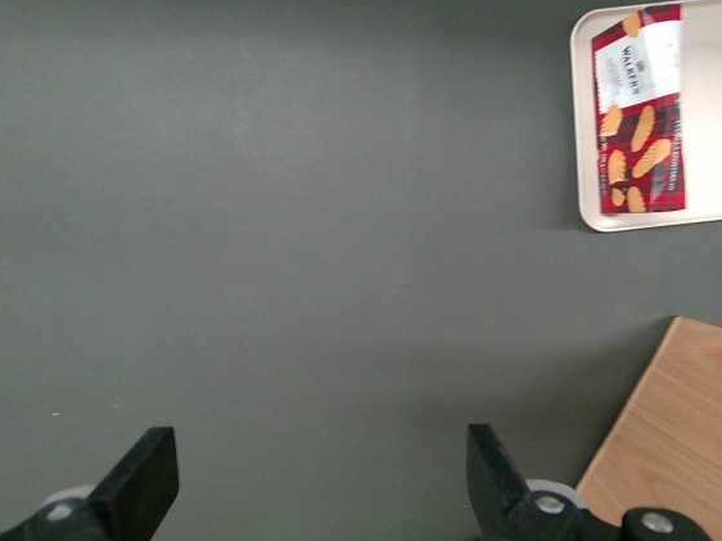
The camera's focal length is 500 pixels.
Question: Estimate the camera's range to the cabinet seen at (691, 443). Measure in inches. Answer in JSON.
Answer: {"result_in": 21.2}

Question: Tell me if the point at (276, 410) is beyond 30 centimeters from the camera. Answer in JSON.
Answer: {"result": true}

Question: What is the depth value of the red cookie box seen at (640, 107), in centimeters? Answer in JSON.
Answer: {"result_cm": 53.8}

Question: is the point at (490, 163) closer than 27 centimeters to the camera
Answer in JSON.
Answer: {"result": false}

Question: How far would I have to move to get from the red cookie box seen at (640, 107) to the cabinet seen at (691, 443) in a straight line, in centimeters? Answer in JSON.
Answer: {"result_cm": 36.8}

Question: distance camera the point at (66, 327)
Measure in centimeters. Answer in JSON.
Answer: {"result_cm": 64.1}

